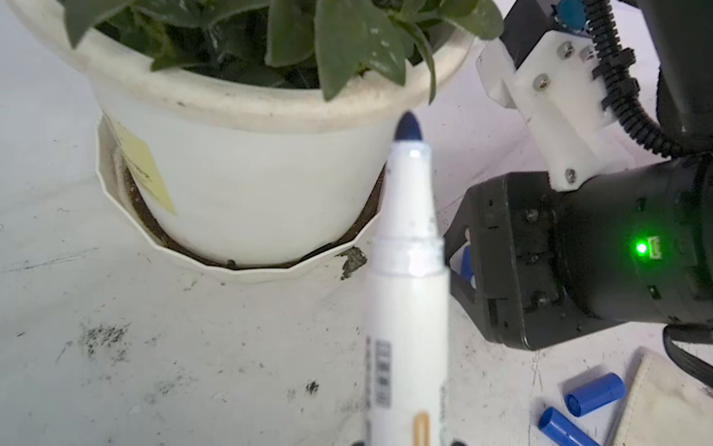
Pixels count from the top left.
Quick check: how far is the spot at pixel x=163, y=92 from the spot at pixel x=602, y=184?
1: 82 millimetres
2: 152 millimetres
3: 45 millimetres
4: 24 millimetres
-> 2
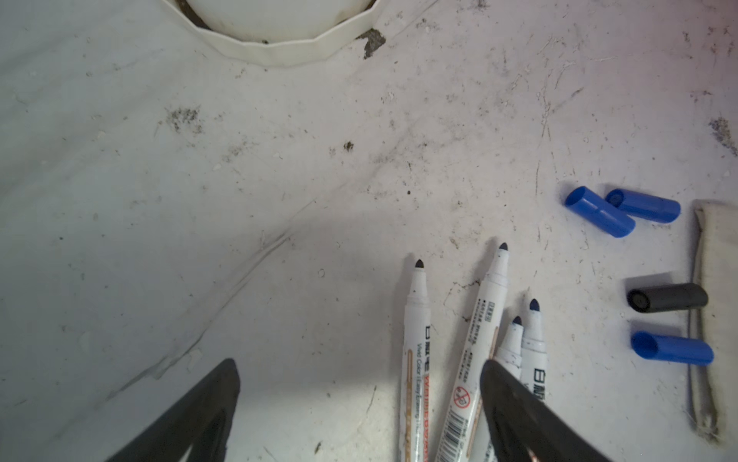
Quick check: how far is the spot at pixel x=230, y=20 from the spot at pixel x=566, y=216?
1: 221 millimetres
2: 376 millimetres
-> 1
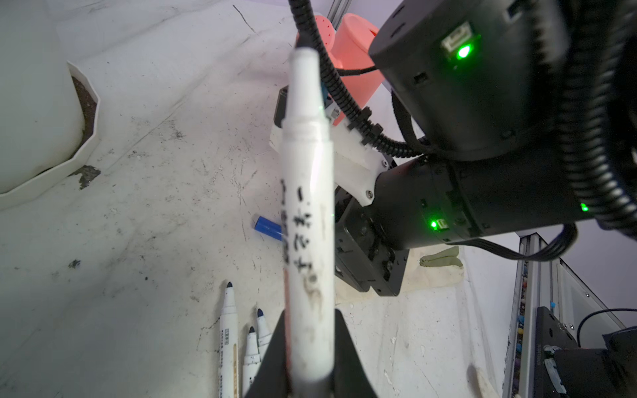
Quick check: how far is the spot at pixel x=426, y=357 from the spot at pixel x=443, y=347?
1: 32 millimetres
2: 16 millimetres
-> 1
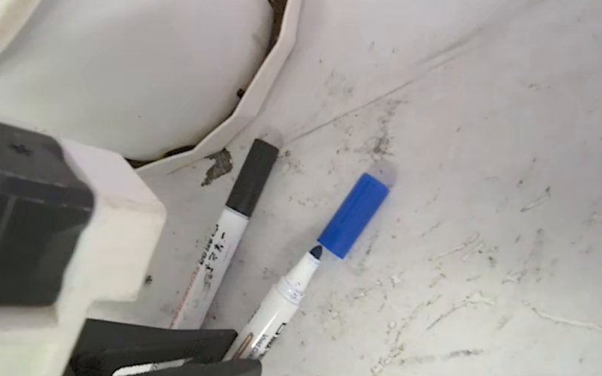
Quick check: how far is the spot at pixel x=68, y=164 from the spot at pixel x=561, y=265?
1: 174 millimetres
2: 78 millimetres
3: 117 millimetres
-> 1
